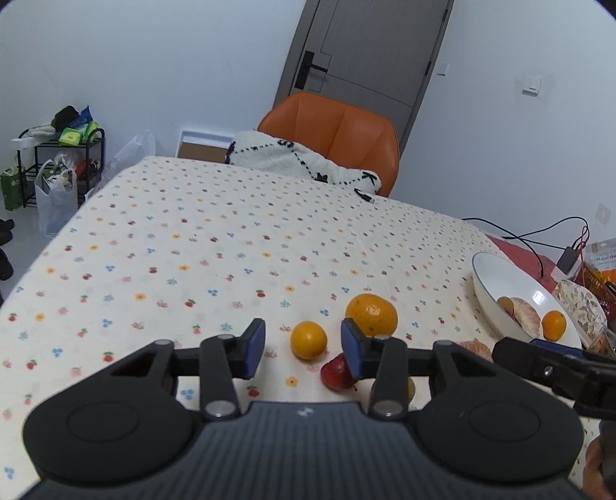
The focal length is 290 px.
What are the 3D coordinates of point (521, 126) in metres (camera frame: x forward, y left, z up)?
(0.846, -0.905, 0.546)

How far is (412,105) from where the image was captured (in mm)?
1543

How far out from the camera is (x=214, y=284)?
213 mm

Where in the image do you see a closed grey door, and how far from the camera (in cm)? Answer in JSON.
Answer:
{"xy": [370, 46], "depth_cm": 129.8}

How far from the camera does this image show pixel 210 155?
1.426 m

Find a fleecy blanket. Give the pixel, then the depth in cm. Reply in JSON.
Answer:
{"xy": [293, 158], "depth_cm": 79.6}

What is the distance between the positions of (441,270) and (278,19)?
61.68 inches

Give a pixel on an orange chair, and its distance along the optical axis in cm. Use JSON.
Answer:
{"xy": [339, 131], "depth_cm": 89.6}

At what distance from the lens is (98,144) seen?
50.17 inches

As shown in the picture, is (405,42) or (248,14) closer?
(248,14)

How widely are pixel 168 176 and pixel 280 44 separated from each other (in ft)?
4.515

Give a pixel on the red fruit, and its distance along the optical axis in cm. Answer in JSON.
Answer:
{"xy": [336, 372], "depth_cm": 15.6}

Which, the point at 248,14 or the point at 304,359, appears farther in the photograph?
the point at 248,14

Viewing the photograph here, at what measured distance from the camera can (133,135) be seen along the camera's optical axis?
53.28 inches

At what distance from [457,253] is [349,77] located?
1.423 meters

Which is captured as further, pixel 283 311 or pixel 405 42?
pixel 405 42

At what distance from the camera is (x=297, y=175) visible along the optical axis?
802mm

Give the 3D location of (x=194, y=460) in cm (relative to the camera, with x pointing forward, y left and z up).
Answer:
(4.1, 2.1, -3.8)

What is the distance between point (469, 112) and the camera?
3.752 feet

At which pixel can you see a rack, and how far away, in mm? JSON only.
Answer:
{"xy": [102, 151], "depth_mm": 1320}

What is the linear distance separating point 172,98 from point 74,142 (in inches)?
24.35

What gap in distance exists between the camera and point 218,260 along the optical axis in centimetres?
23.7

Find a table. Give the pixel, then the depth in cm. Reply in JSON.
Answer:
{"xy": [231, 239], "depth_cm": 27.2}
